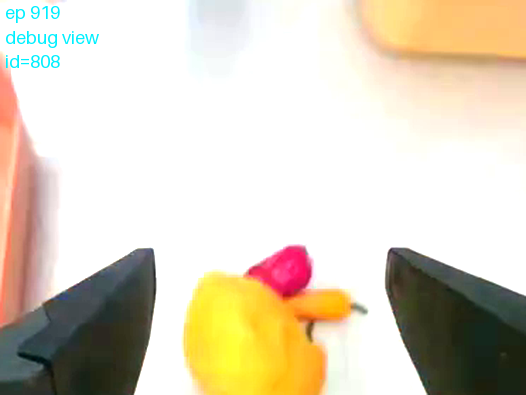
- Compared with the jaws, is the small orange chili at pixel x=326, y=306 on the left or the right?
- Right
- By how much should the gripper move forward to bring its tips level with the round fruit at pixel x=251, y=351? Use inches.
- Around 2.4 in
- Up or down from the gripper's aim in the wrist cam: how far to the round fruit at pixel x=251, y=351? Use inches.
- Down 2.8 in
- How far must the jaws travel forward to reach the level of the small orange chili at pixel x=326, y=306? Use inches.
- Around 4.3 in
